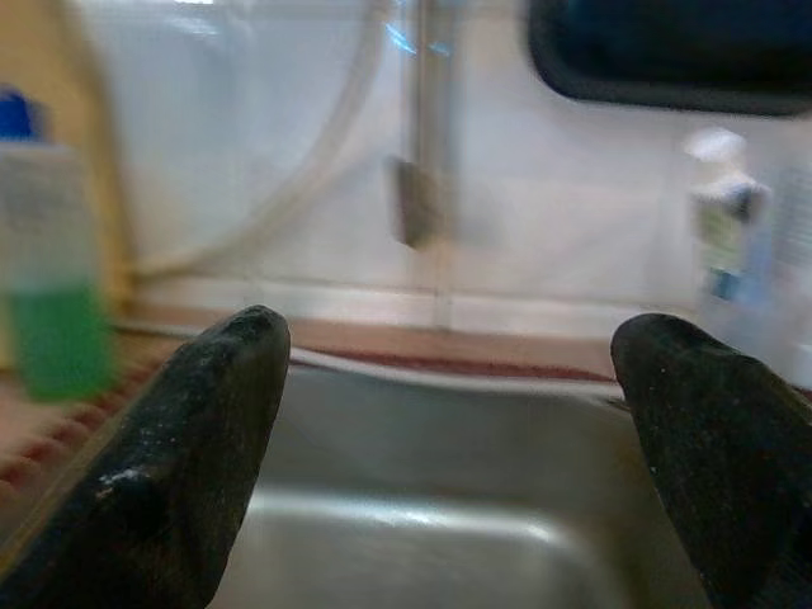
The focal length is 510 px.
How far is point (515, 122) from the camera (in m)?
0.429
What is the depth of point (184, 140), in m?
0.463
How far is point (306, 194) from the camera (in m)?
0.464
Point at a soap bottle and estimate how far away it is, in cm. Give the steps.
Position in the image: (57, 330)
Edges: (19, 95), (70, 399)
Size in the image = √((70 - 19)² + (399 - 95)²) = 308 px
Real size ≈ 19.5 cm
Distance = focal length × real size / size in the image = 510 × 19.5 / 308 = 32.3 cm
